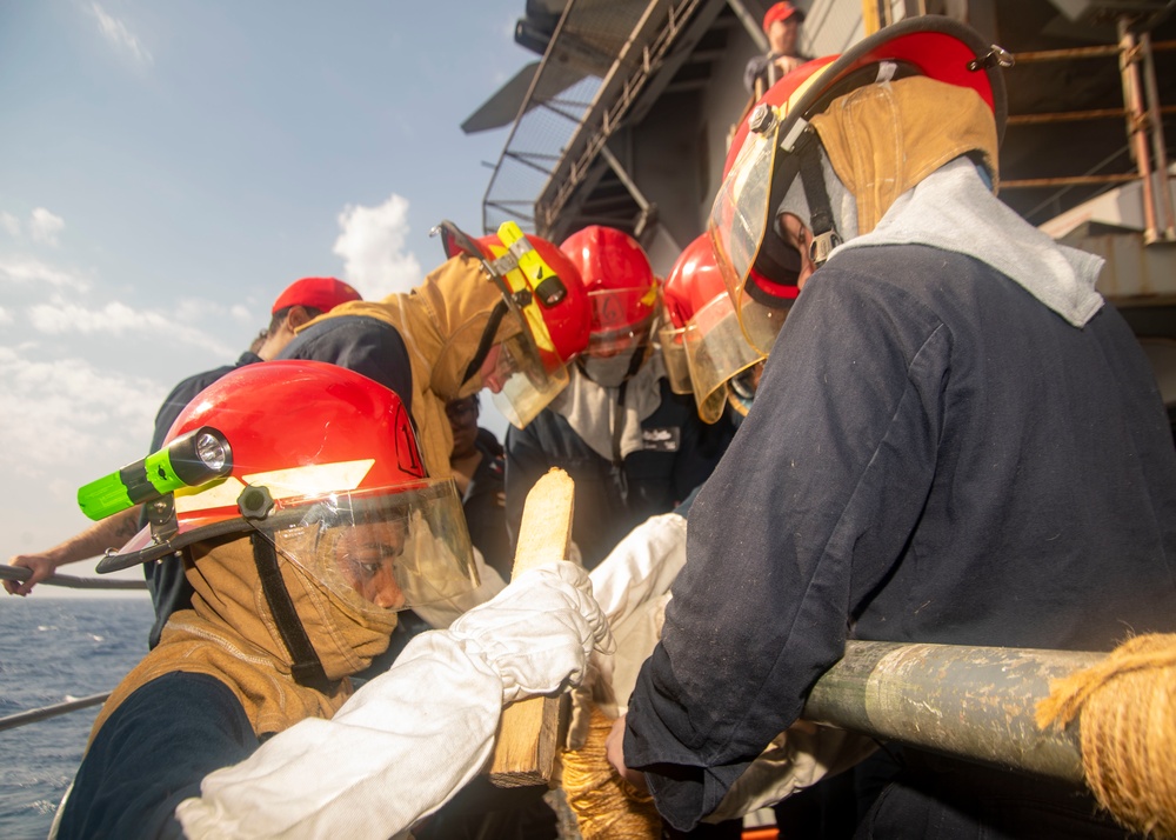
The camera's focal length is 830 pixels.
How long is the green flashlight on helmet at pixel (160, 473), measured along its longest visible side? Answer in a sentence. My estimate is 0.144 metres.
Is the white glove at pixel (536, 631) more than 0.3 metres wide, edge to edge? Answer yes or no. No.
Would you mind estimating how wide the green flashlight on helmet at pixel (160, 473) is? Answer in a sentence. That'd be about 0.038 metres.
